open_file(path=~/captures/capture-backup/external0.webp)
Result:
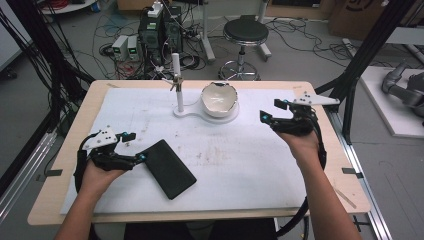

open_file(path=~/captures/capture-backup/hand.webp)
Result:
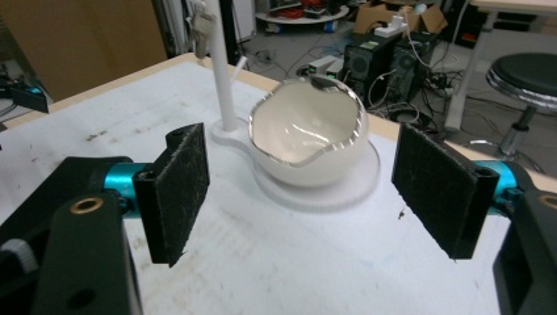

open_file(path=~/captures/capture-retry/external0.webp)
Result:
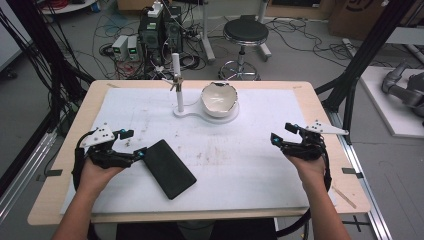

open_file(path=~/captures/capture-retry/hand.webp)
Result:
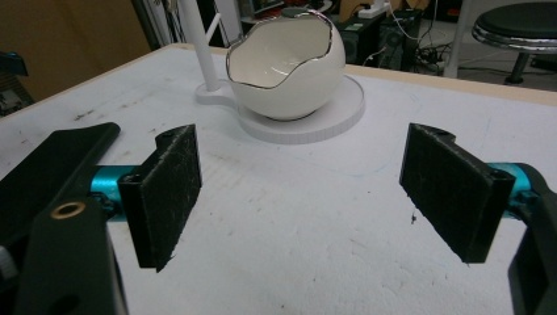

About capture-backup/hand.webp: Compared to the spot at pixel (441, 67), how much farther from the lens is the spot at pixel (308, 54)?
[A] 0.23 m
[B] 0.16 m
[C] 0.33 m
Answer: C
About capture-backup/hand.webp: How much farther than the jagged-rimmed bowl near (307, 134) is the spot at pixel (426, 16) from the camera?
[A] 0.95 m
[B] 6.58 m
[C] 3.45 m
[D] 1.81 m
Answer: D
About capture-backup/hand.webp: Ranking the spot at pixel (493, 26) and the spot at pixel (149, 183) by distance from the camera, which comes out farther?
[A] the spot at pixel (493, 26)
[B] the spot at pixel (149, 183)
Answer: A
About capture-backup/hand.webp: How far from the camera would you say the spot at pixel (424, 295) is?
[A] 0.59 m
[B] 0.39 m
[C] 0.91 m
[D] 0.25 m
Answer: D
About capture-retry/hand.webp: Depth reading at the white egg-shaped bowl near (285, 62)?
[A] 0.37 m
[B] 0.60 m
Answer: A
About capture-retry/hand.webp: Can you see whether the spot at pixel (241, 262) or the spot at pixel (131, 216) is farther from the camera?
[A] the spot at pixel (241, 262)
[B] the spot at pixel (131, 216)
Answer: A
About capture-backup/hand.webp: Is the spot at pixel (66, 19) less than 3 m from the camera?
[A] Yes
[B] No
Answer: A
